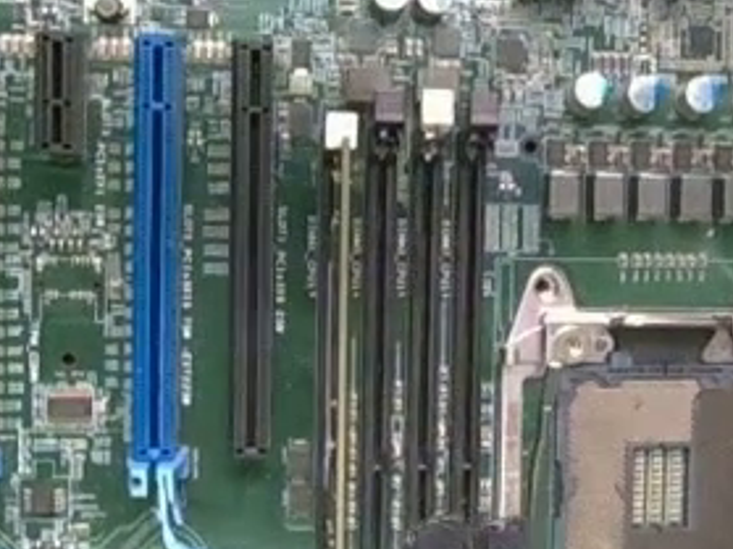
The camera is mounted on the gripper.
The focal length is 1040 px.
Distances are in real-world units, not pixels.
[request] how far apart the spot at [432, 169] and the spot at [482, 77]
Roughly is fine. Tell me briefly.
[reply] Around 25 millimetres.
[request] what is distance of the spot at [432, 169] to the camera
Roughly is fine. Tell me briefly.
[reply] 232 millimetres, roughly.
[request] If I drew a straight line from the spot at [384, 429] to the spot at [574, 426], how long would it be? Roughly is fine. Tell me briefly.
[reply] Roughly 44 millimetres.
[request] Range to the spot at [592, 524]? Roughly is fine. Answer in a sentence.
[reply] It's roughly 243 millimetres from the lens.
